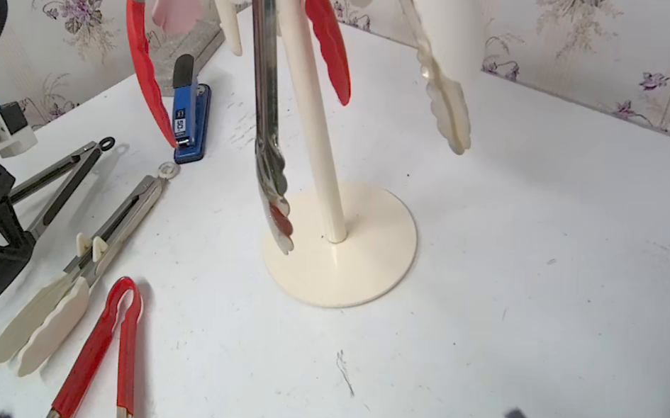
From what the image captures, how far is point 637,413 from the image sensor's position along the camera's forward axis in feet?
1.137

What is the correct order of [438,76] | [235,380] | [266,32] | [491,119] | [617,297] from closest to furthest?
1. [266,32]
2. [438,76]
3. [235,380]
4. [617,297]
5. [491,119]

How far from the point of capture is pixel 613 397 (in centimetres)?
35.3

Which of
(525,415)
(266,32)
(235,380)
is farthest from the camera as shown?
(235,380)

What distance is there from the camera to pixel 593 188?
471mm

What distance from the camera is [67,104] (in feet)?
2.341

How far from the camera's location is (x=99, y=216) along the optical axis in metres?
0.506

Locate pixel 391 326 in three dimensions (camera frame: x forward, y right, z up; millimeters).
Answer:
(395, 40, -84)

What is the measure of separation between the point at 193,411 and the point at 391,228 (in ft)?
0.729

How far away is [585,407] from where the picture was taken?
0.350m

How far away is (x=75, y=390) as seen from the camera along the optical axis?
35.7 centimetres

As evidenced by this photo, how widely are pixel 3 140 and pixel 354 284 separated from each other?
351 millimetres

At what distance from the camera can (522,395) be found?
1.168 feet

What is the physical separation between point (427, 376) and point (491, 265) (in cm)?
10.9

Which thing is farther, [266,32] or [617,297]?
[617,297]

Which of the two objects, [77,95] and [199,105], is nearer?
[199,105]

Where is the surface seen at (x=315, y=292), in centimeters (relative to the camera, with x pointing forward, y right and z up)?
(41.8, -1.9, -6.5)

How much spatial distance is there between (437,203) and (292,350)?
0.189 meters

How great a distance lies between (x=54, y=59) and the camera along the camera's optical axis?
670 mm

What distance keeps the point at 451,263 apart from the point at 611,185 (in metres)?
0.161

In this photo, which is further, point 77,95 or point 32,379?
point 77,95

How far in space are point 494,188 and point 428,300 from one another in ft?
0.440

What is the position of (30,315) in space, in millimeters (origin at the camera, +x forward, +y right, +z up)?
(398, -276, -91)
